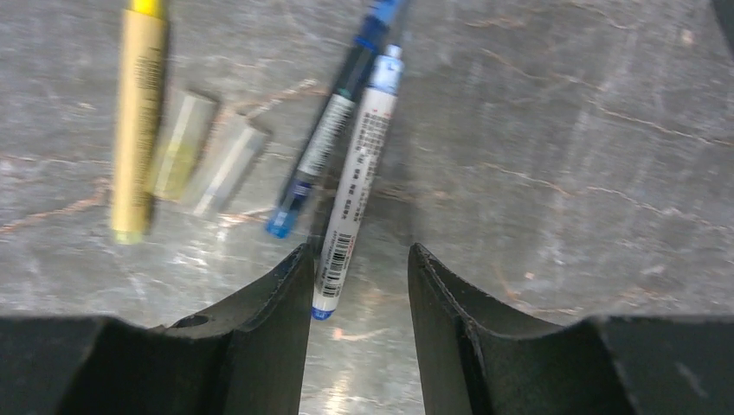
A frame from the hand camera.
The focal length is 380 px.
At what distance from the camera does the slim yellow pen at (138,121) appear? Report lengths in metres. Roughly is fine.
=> Approx. 0.13 m.
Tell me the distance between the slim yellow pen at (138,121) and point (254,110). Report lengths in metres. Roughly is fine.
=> Approx. 0.04 m.
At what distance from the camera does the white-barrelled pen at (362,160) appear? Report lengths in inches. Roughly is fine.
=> Approx. 5 in.
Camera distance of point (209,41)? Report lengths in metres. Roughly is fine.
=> Approx. 0.13 m.
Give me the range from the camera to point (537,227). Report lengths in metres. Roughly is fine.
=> Approx. 0.16 m.
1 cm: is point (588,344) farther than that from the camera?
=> Yes.
